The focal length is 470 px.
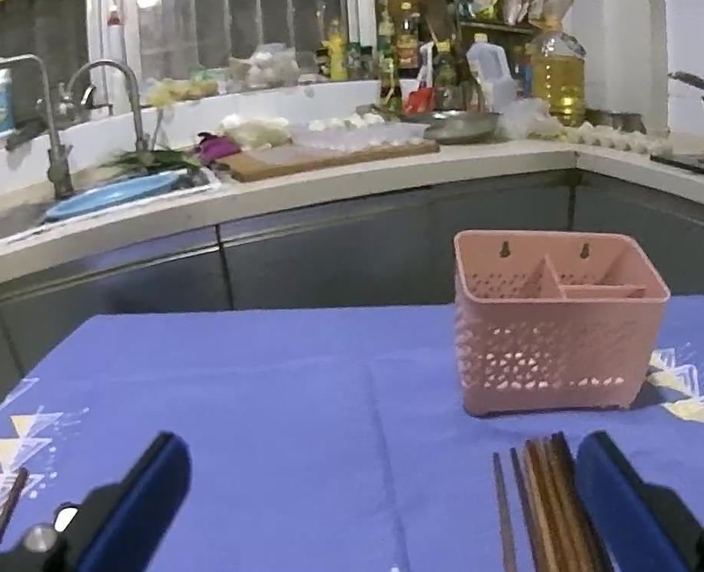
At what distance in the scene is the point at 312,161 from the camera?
781 mm

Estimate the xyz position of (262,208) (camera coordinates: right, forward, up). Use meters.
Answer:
(-0.137, 0.707, 0.119)

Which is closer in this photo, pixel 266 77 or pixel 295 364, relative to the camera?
pixel 295 364

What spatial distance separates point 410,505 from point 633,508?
231 millimetres

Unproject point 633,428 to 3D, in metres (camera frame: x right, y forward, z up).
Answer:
(0.223, 0.315, -0.111)

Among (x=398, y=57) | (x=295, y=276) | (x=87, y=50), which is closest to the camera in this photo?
(x=295, y=276)

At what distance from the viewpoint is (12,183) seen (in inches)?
36.74

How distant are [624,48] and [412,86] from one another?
0.662 meters

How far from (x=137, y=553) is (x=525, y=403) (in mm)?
325

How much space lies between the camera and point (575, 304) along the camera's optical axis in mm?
303

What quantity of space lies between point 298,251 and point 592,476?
68.9 cm

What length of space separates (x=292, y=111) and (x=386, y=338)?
896 millimetres

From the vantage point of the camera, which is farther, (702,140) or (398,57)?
(398,57)

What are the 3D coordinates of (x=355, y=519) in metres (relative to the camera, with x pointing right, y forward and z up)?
(0.001, 0.271, -0.147)

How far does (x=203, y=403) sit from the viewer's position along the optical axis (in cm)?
39.0

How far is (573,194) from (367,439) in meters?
0.855

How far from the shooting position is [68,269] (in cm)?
61.8

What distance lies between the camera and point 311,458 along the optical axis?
1.066 feet

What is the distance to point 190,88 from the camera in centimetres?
110.5

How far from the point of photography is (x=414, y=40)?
126.8cm

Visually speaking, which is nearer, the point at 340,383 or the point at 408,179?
the point at 340,383

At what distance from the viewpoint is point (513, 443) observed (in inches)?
12.63

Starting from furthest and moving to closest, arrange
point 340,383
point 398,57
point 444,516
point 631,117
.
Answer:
point 398,57, point 631,117, point 340,383, point 444,516
